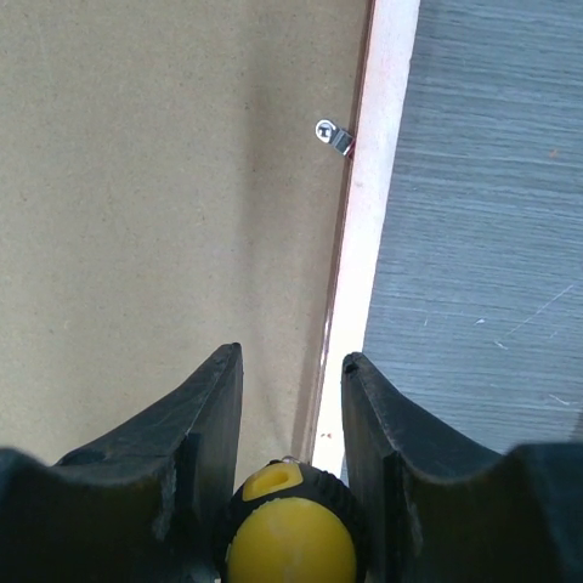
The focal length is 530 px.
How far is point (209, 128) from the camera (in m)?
0.208
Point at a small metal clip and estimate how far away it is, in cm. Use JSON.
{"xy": [332, 134], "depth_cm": 21.1}
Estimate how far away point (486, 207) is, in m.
0.232
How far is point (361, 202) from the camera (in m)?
0.213
